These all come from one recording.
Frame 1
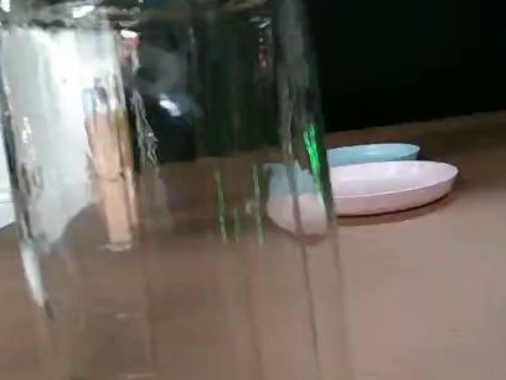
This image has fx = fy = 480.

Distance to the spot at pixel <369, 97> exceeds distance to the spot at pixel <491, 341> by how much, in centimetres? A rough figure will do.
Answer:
99 cm.
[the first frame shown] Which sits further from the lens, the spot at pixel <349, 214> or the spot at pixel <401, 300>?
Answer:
The spot at pixel <349, 214>.
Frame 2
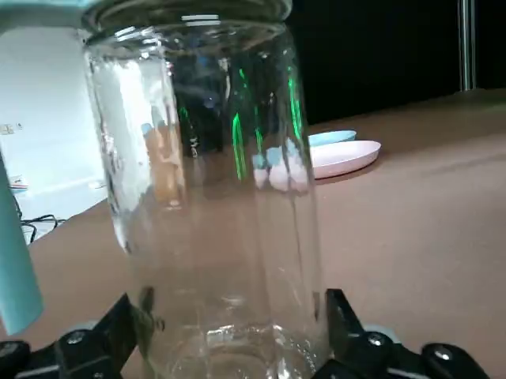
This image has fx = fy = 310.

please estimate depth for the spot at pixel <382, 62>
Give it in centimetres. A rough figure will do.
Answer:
113 cm.
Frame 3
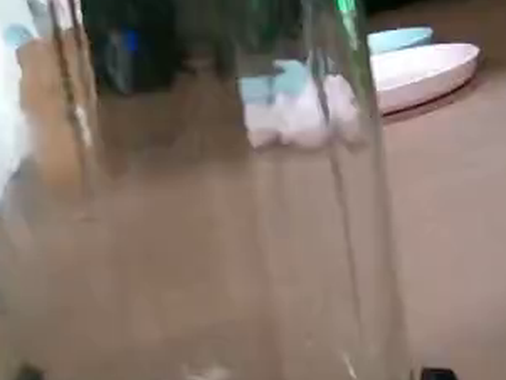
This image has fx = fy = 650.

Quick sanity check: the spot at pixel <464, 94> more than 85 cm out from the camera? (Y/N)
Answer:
N.
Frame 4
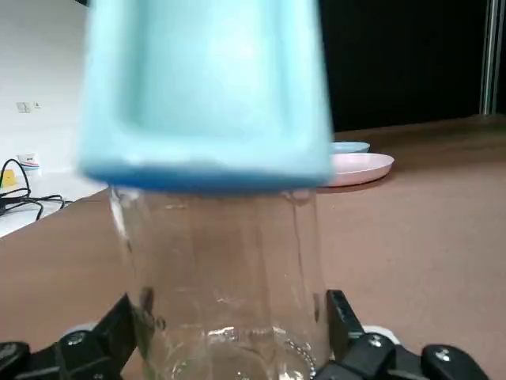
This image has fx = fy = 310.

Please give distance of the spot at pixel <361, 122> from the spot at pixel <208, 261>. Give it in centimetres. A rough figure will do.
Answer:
119 cm.
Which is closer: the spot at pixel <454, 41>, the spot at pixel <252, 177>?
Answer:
The spot at pixel <252, 177>.
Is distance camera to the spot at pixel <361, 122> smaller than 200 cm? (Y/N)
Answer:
Y.
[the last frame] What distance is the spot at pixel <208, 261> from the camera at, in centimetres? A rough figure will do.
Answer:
12 cm.
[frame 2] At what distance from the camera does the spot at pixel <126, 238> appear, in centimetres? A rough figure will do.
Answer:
11 cm.
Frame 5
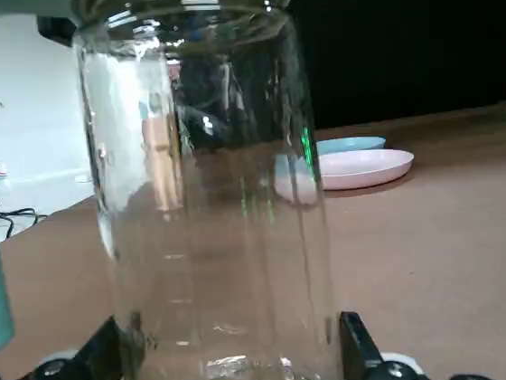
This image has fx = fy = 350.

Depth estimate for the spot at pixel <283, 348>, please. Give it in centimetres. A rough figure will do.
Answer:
12 cm.
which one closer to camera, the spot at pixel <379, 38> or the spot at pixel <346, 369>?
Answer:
The spot at pixel <346, 369>.
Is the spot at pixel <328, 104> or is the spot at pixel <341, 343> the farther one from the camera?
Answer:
The spot at pixel <328, 104>.
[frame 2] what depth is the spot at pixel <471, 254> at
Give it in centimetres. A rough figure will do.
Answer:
20 cm.
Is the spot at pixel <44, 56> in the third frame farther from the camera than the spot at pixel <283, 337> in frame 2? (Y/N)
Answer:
N.
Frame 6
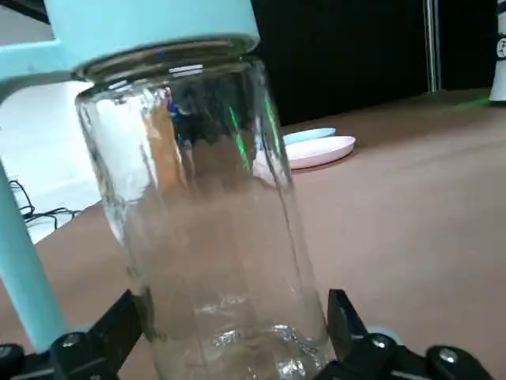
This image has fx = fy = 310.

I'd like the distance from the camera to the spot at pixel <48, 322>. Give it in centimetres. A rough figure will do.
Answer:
11 cm.
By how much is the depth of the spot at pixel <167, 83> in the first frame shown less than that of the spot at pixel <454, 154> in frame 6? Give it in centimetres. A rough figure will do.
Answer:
33 cm.
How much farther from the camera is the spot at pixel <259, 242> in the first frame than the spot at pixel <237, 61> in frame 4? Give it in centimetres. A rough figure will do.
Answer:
3 cm.
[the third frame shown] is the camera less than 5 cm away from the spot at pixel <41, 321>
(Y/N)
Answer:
N.
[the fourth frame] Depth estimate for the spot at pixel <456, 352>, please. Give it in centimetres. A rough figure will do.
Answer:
9 cm.
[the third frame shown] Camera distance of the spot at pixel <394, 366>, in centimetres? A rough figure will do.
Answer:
14 cm.
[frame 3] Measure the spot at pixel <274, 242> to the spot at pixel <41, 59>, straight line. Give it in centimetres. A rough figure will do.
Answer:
5 cm.
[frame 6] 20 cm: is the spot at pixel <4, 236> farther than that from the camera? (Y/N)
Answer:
N.
